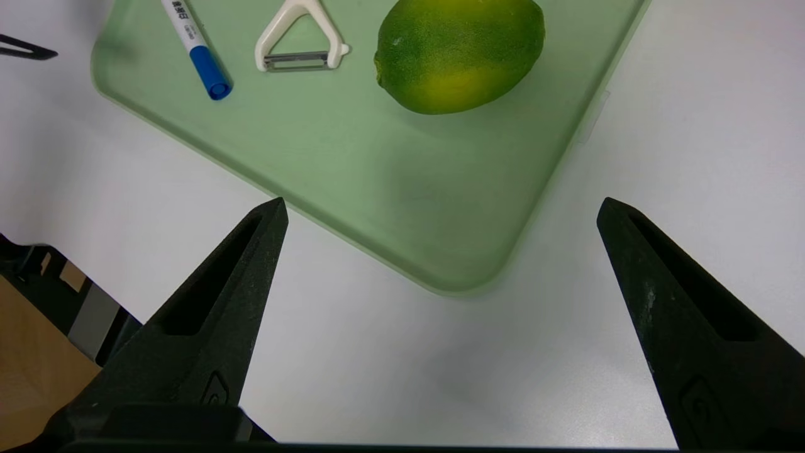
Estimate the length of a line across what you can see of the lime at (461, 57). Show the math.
True size ≈ 8.2 cm
Endpoints: (374, 57), (539, 57)
Size in the image = 539 - 374 = 165 px
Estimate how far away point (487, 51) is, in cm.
18.4
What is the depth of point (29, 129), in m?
0.379
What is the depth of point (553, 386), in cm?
21.6
